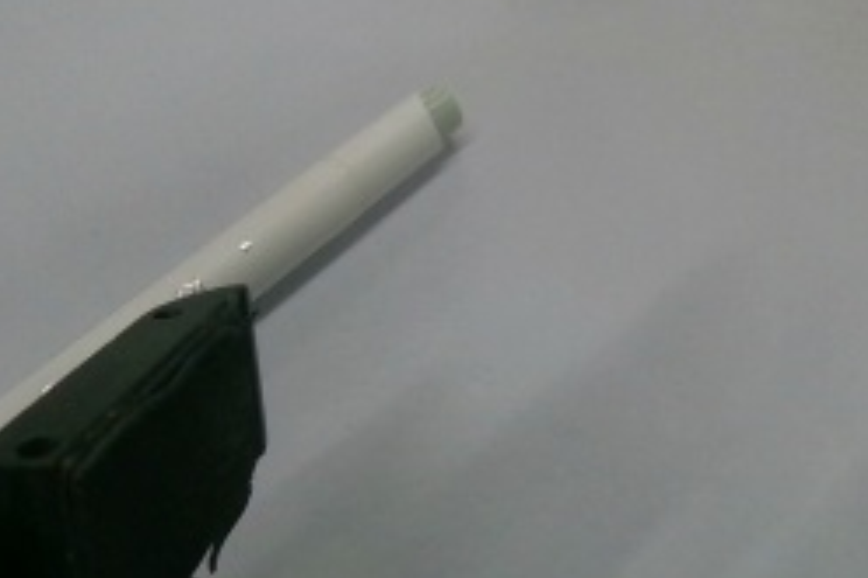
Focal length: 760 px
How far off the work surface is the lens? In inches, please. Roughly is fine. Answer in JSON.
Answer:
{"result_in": 5}
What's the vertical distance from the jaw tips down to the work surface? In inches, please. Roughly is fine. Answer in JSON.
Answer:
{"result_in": 1}
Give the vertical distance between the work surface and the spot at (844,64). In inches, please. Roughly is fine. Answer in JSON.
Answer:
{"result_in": 0}
